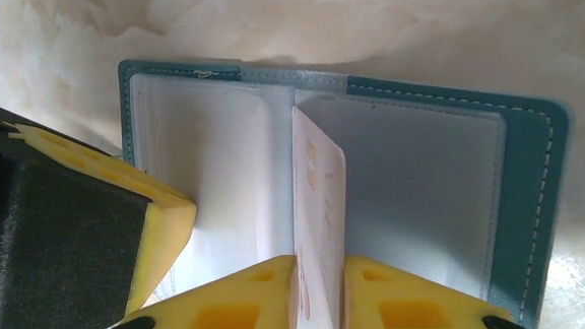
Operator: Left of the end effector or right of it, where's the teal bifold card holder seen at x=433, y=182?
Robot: Right, judging by the image.
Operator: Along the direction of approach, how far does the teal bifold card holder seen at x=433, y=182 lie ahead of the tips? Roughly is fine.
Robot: Around 3 cm to go.
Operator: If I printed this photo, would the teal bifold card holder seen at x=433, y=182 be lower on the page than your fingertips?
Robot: No.
